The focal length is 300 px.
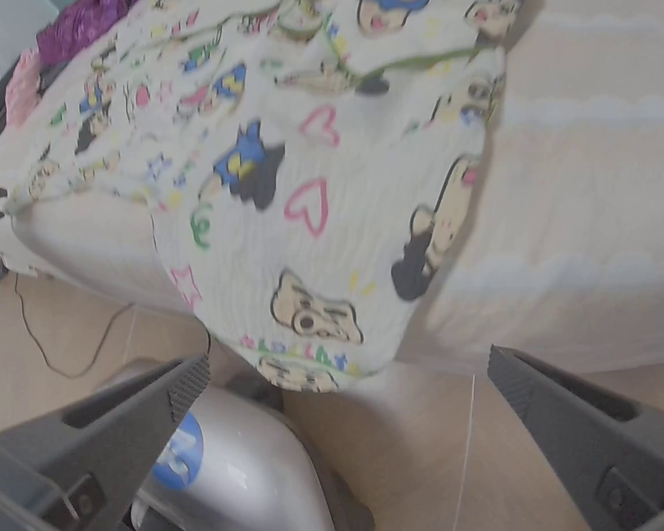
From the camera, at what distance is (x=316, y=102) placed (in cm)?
13.5

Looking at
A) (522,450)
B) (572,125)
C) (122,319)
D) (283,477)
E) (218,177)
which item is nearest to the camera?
(572,125)

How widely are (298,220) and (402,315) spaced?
0.192 feet

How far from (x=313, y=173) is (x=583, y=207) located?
11.4cm

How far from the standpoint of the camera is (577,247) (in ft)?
0.31

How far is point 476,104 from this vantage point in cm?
10.6

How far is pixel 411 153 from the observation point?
0.365 feet

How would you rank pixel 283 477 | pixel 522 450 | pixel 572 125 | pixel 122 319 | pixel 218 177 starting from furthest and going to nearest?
pixel 122 319, pixel 522 450, pixel 283 477, pixel 218 177, pixel 572 125

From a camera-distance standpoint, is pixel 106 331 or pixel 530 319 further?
pixel 106 331

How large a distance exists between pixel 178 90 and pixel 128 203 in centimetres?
10.4

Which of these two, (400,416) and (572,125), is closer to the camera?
(572,125)

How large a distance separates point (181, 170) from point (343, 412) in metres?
0.47

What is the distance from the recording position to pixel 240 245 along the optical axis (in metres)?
0.13

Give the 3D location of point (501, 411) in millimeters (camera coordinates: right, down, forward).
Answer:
(262, 240, 418)

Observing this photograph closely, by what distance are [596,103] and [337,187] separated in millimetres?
134

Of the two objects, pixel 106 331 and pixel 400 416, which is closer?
pixel 400 416

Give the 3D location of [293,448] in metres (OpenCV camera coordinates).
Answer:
(-0.042, 0.203, 0.310)

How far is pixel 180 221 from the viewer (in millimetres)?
156

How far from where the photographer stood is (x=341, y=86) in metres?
0.13

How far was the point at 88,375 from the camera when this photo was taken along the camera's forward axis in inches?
27.98

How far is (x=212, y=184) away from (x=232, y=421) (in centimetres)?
27.9

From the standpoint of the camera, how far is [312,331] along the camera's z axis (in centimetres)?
13.9

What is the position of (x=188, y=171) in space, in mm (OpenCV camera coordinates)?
(-88, -54, 163)
